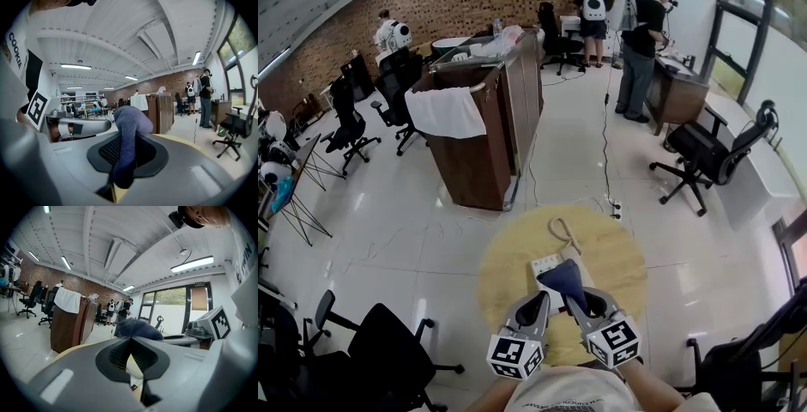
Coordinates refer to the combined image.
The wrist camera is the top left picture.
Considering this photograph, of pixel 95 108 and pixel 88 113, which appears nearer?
pixel 95 108

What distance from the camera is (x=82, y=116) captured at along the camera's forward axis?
153.47 inches

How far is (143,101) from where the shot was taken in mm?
854

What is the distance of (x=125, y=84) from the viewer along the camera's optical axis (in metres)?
5.29

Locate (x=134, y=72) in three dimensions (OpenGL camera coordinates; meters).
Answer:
(0.354, 2.043, -3.859)

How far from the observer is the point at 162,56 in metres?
1.83

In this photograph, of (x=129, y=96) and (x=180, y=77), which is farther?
(x=129, y=96)

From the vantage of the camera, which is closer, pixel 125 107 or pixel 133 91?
pixel 125 107

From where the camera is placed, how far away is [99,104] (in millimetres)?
2553

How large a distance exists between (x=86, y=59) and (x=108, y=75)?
188.5 cm

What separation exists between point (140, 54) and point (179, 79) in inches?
108.11

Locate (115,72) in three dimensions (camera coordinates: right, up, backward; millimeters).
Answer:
(-864, 1932, -3512)

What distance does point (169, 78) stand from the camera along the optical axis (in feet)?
10.86

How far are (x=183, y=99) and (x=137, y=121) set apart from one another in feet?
12.78

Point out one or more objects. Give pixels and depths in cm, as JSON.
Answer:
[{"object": "dark blue cloth", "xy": [128, 118], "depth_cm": 10.3}]

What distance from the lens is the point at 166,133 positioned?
1198 mm

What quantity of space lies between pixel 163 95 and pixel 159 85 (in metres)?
3.29

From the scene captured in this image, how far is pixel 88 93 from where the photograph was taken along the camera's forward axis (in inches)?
184.83
